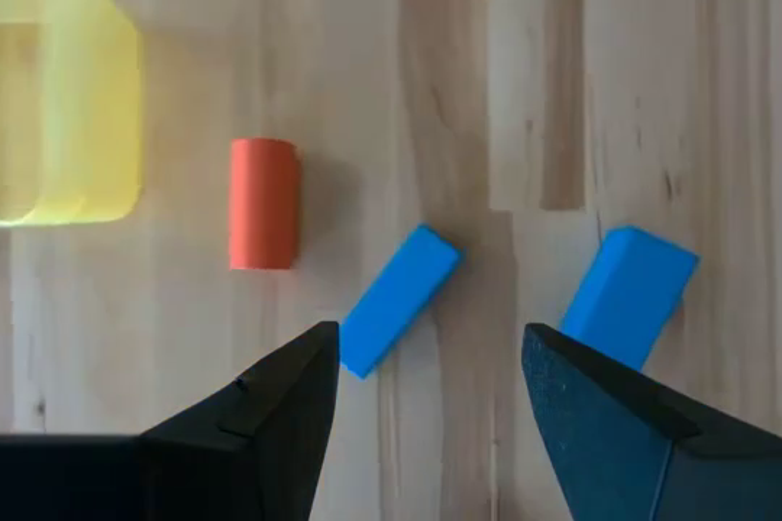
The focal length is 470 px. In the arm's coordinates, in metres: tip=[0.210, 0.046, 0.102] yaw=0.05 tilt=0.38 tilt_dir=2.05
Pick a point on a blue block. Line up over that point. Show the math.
Blue block: at (425, 261)
Spot straight below the gripper: (460, 304)
Gap right in the picture ≈ -0.015 m
Gap up in the picture ≈ 0.020 m
Picture right, in the arm's axes = (cos(yaw), sin(yaw)) = (cos(0.05), sin(0.05)) = (0.999, 0.050)
Picture up, in the arm's axes = (-sin(yaw), cos(yaw)) = (-0.050, 0.999)
Move = gap right × picture right + gap up × picture up = -0.015 × (0.999, 0.050) + 0.020 × (-0.050, 0.999) = (-0.016, 0.019) m
Target = tip + move = (0.210, 0.046) + (-0.016, 0.019) = (0.194, 0.065) m
Distance to move = √((-0.016)² + 0.019²) = 0.025 m
Already lined up (within 0.02 m)? 0.025 ≥ 0.02, so no
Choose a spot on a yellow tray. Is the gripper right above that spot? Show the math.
Yellow tray: at (35, 58)
Spot straight below the gripper: (460, 304)
Gap right in the picture ≈ -0.229 m
Gap up in the picture ≈ 0.132 m
Picture right, in the arm's axes = (cos(yaw), sin(yaw)) = (cos(0.05), sin(0.05)) = (0.999, 0.050)
Picture up, in the arm's axes = (-sin(yaw), cos(yaw)) = (-0.050, 0.999)
Move = gap right × picture right + gap up × picture up = -0.229 × (0.999, 0.050) + 0.132 × (-0.050, 0.999) = (-0.235, 0.120) m
Target = tip + move = (0.210, 0.046) + (-0.235, 0.120) = (-0.025, 0.166) m
Distance to move = √((-0.235)² + 0.120²) = 0.264 m
Lined up (within 0.02 m)? 0.264 ≥ 0.02, so no
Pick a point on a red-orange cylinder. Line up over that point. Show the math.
Red-orange cylinder: at (267, 165)
Spot straight below the gripper: (460, 304)
Gap right in the picture ≈ -0.085 m
Gap up in the picture ≈ 0.063 m
Picture right, in the arm's axes = (cos(yaw), sin(yaw)) = (cos(0.05), sin(0.05)) = (0.999, 0.050)
Picture up, in the arm's axes = (-sin(yaw), cos(yaw)) = (-0.050, 0.999)
Move = gap right × picture right + gap up × picture up = -0.085 × (0.999, 0.050) + 0.063 × (-0.050, 0.999) = (-0.088, 0.059) m
Target = tip + move = (0.210, 0.046) + (-0.088, 0.059) = (0.122, 0.105) m
Distance to move = √((-0.088)² + 0.059²) = 0.106 m
Already lined up (within 0.02 m)? 0.106 ≥ 0.02, so no
